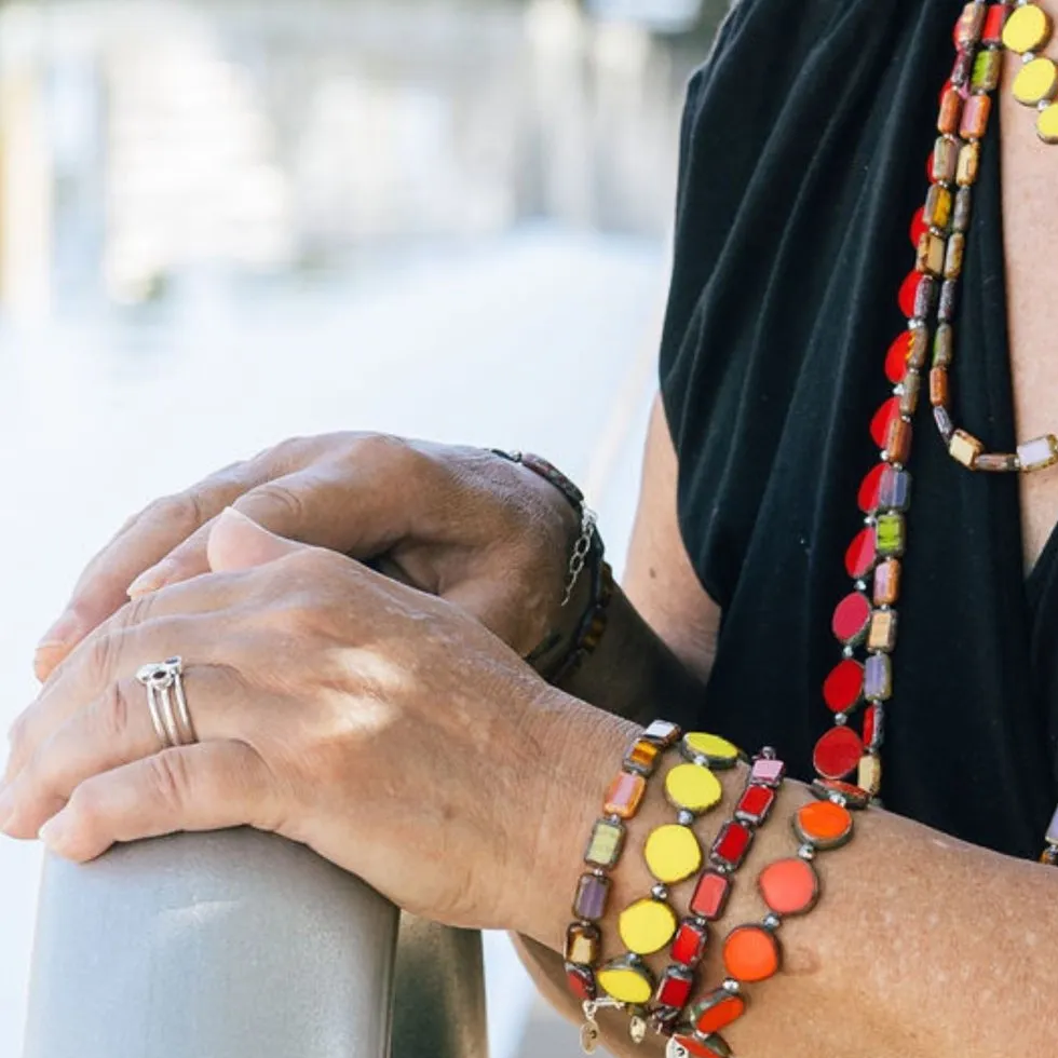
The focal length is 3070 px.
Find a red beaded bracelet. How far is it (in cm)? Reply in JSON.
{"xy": [762, 935], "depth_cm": 60.9}
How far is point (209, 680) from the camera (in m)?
0.618
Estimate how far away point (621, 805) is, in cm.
61.6
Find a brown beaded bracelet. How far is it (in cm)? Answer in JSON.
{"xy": [609, 855], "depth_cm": 61.5}
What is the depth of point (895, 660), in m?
0.724
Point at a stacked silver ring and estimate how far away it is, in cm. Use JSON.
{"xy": [167, 701], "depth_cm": 61.7}
